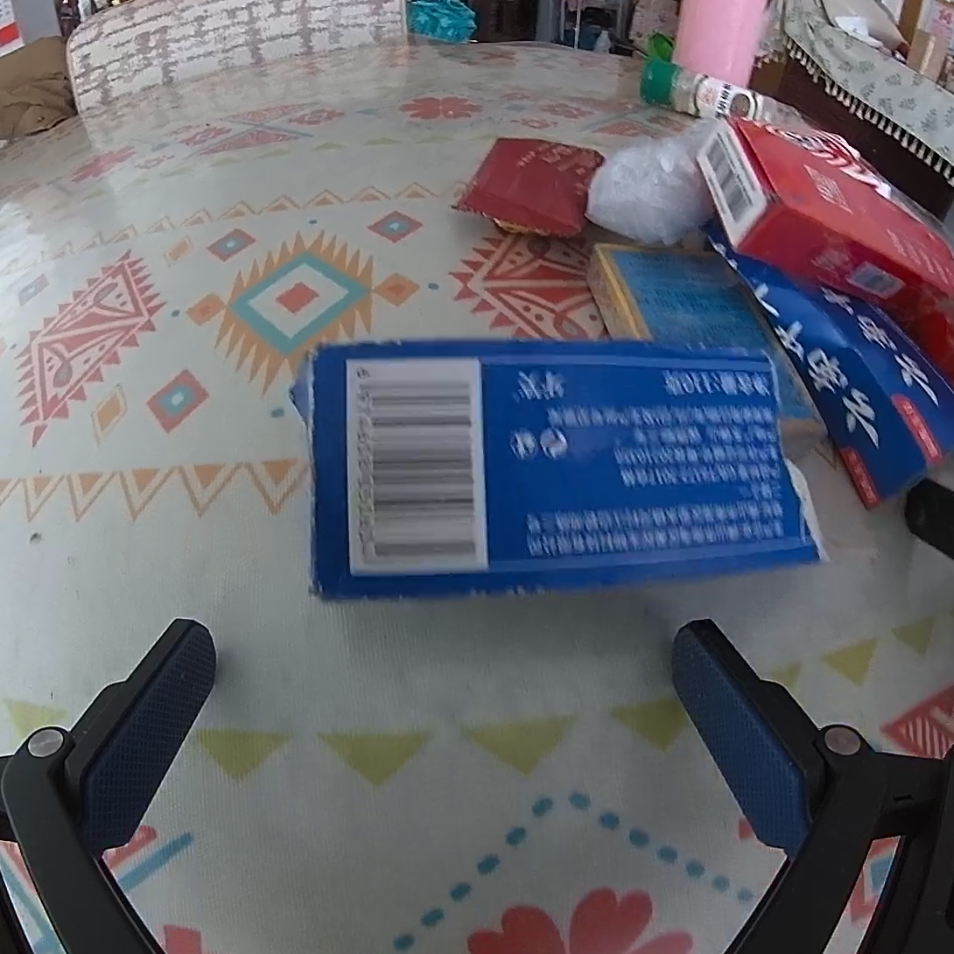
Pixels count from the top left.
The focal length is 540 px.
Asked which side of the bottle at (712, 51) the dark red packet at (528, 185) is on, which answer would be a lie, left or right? right
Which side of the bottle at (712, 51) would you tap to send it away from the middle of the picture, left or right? left
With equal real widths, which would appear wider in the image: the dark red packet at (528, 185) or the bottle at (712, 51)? the dark red packet
